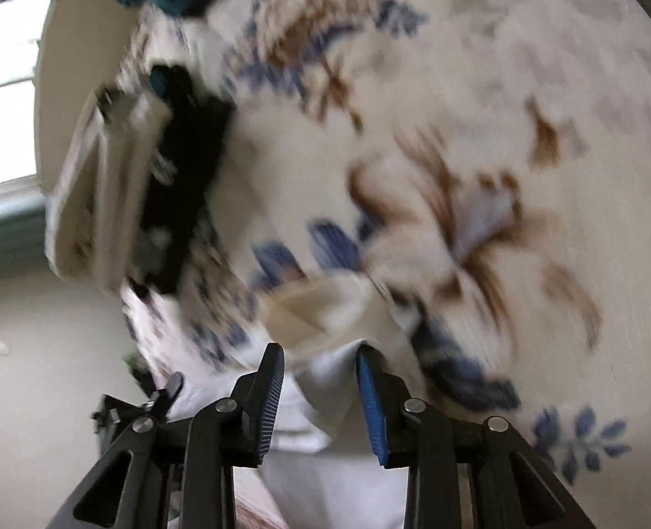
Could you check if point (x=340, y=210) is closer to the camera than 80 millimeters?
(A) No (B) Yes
(A) No
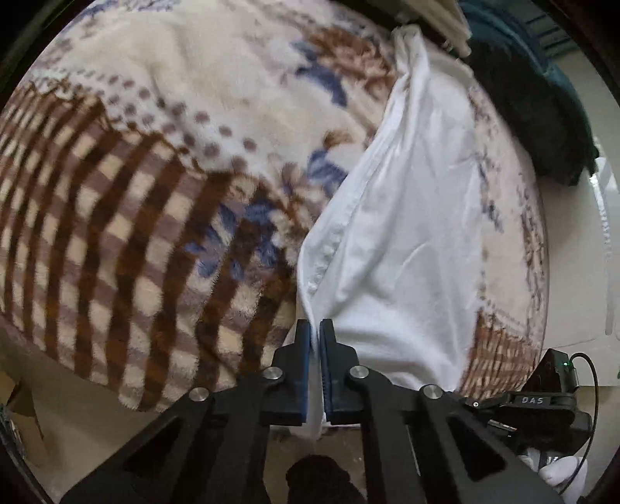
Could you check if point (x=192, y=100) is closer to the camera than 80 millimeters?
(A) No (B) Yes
(A) No
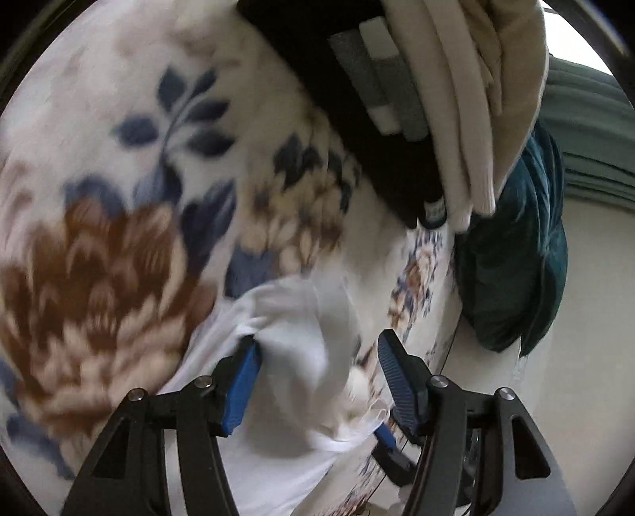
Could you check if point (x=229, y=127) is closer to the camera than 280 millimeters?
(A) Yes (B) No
(A) Yes
